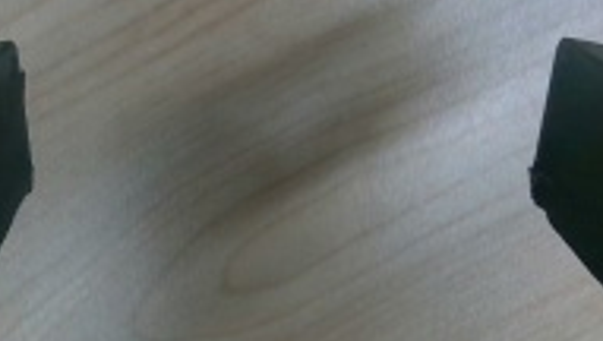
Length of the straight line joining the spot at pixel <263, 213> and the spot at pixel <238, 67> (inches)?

1.2

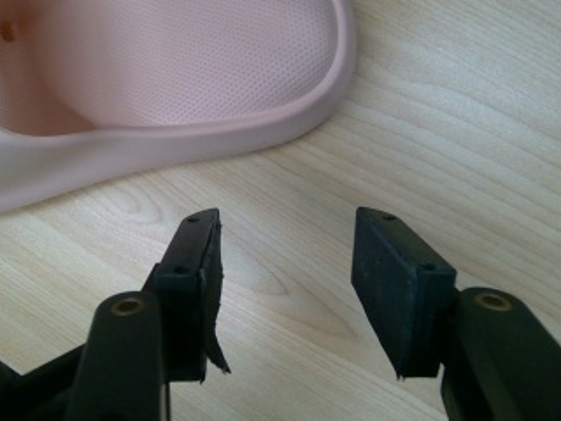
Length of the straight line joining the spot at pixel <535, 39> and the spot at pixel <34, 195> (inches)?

10.1

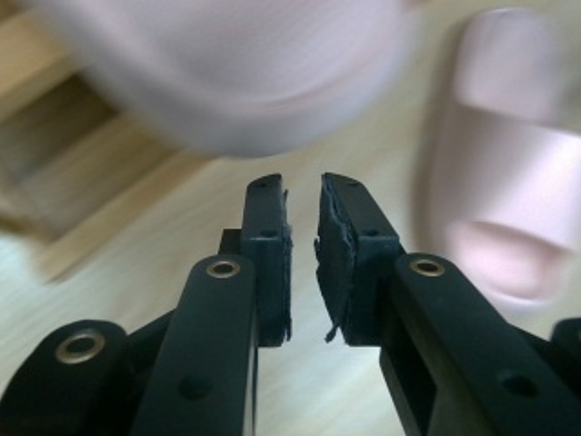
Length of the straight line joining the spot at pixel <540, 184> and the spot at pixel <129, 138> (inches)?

12.0

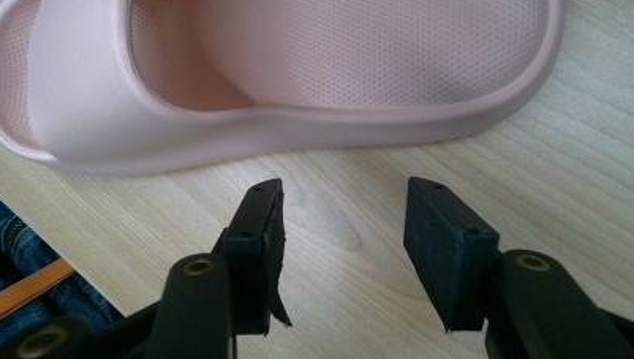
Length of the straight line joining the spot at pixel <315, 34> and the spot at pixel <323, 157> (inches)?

2.3

